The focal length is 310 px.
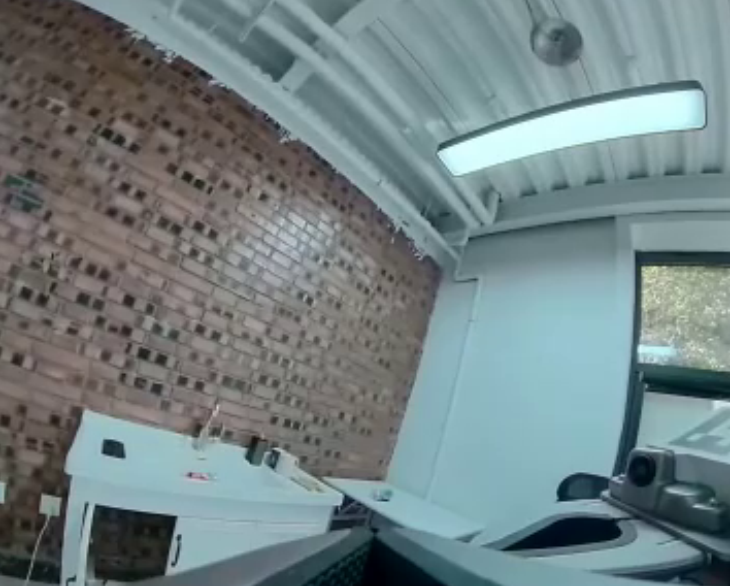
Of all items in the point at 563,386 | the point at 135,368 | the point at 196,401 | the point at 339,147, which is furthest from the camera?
the point at 339,147

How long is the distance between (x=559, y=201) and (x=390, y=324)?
4.672 ft

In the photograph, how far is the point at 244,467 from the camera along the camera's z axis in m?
1.212

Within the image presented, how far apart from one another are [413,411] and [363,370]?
20.78 inches

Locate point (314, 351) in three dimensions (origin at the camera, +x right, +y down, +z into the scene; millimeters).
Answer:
(-280, 315, 1685)

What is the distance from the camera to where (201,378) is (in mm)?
1272

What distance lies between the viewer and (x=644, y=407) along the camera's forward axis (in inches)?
51.26

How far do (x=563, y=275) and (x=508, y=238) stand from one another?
1.821ft

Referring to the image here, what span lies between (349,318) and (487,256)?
3.857 ft

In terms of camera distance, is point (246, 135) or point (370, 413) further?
point (370, 413)

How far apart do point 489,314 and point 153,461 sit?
2.041m

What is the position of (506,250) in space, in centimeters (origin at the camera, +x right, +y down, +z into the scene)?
(101.3, -34.0, 220.4)

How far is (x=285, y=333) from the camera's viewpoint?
5.193 ft

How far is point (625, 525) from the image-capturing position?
0.089m

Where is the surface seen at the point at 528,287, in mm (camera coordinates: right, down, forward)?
(1066, -72, 1935)

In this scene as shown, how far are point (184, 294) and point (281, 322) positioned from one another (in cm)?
48.8

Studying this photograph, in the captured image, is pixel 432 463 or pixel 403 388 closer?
pixel 432 463

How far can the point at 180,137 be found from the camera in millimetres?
1325

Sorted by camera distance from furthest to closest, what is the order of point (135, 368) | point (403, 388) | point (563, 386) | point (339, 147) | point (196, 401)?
point (403, 388) → point (339, 147) → point (563, 386) → point (196, 401) → point (135, 368)

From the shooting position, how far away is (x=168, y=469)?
0.922 m

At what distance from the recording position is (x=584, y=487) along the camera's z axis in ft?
3.324

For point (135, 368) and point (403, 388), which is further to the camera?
point (403, 388)

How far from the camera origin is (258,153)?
1.582m
